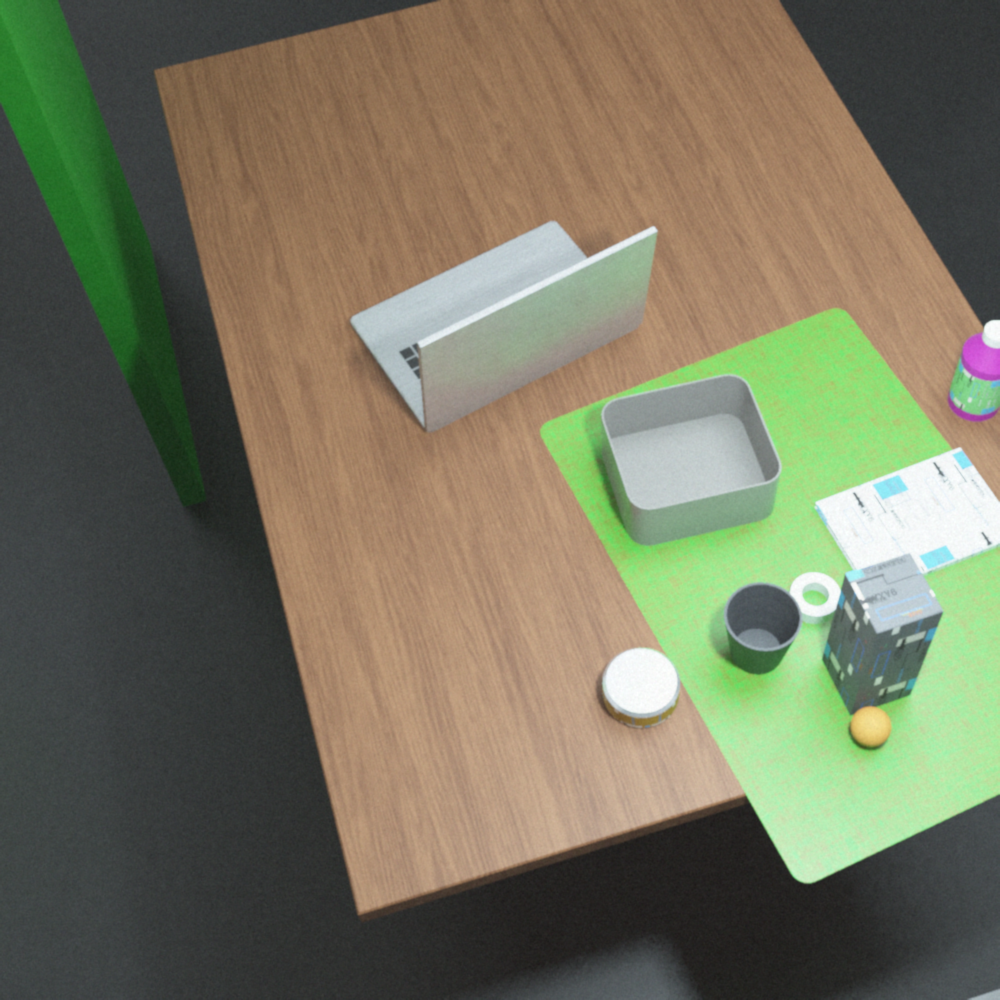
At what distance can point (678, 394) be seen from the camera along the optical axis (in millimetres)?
1784

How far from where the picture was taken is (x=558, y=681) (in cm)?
165.6

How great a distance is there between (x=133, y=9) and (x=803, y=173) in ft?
6.77

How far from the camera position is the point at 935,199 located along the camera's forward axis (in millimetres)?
3006

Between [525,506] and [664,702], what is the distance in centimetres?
32.1

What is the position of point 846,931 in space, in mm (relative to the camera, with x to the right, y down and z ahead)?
(523, 651, 2213)

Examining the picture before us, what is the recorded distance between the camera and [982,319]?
9.283 feet

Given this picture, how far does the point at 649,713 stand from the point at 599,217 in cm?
76.8

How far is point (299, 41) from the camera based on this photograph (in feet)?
7.47

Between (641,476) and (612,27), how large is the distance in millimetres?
832

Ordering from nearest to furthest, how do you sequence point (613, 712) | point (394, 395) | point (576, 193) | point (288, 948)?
1. point (613, 712)
2. point (394, 395)
3. point (576, 193)
4. point (288, 948)

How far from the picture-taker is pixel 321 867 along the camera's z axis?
231.8 cm

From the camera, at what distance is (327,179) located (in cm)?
211.0

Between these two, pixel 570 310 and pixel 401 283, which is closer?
pixel 570 310

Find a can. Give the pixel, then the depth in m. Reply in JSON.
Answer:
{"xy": [641, 687], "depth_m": 1.607}

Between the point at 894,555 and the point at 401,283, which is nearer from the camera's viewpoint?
the point at 894,555

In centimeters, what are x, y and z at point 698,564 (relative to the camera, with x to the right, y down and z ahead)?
(23.4, 7.6, 172.6)

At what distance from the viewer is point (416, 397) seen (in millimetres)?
1872
